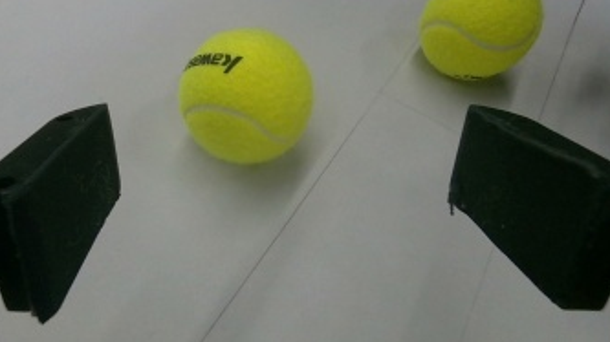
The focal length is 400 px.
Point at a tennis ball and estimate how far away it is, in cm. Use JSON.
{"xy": [244, 81], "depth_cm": 16.9}
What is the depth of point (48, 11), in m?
0.277
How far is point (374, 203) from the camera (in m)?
0.210
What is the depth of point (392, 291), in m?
0.184
